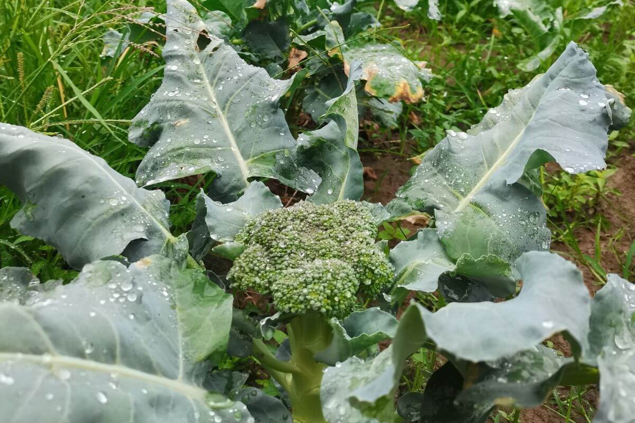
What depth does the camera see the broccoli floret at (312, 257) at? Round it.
Close to 63 cm.
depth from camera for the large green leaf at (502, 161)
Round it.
Roughly 71 cm.
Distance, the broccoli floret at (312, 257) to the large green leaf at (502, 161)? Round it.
~19 cm
